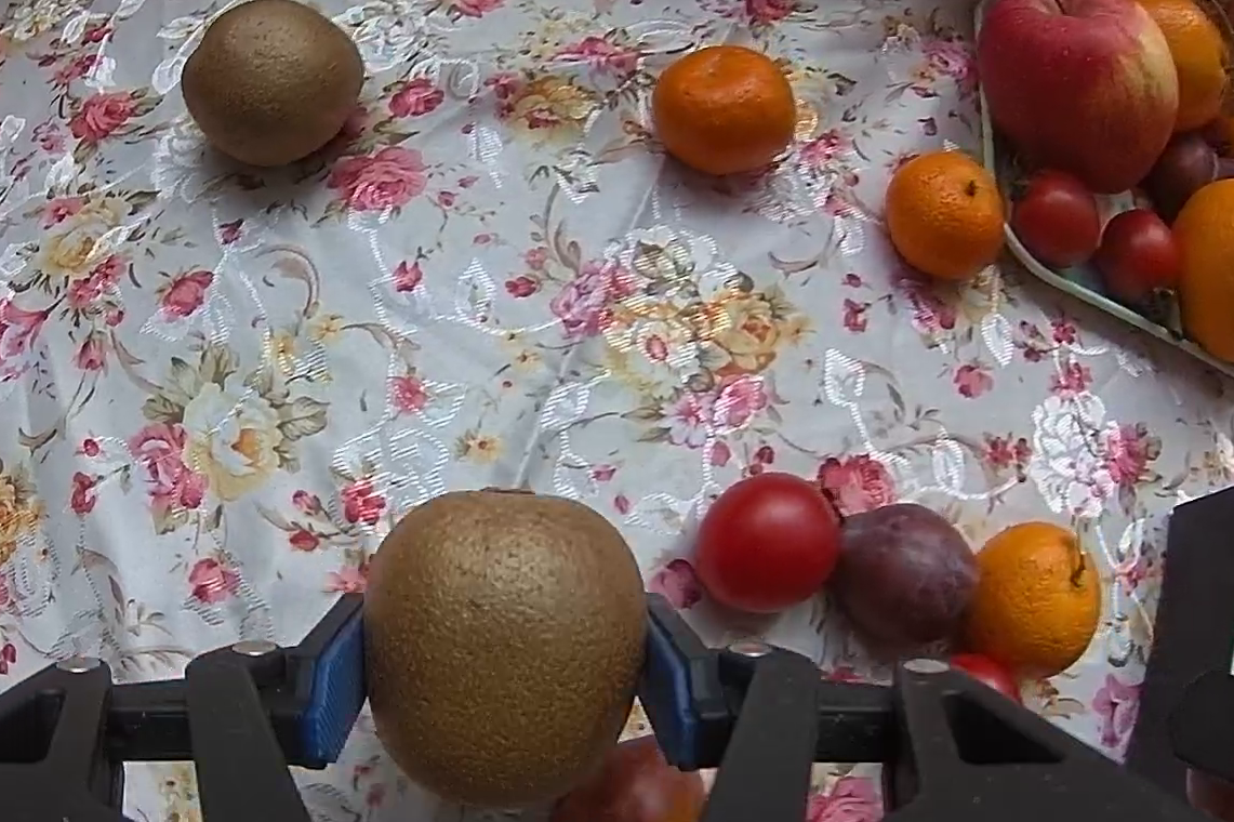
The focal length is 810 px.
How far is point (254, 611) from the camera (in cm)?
19.4
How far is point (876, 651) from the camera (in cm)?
19.4
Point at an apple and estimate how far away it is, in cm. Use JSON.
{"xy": [1080, 82], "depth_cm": 18.8}
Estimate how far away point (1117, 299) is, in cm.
22.5
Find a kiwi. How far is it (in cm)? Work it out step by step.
Location: (503, 605)
Edges: (365, 641), (641, 656)
Size in the image = sqrt((641 - 365)^2 + (656 - 641)^2) = 276 px
True size: about 4.3 cm
Depth = focal length * true size / size in the image = 810 * 4.3 / 276 = 12.6 cm
